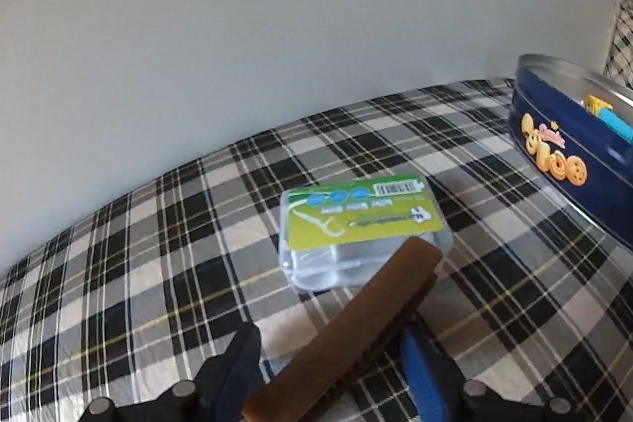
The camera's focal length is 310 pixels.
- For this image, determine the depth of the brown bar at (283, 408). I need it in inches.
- approx. 3.5 inches
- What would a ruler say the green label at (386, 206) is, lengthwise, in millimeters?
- approx. 70 millimeters
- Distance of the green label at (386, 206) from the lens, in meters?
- approx. 0.140 meters
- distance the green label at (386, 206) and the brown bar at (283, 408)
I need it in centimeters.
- approx. 9.8 centimeters
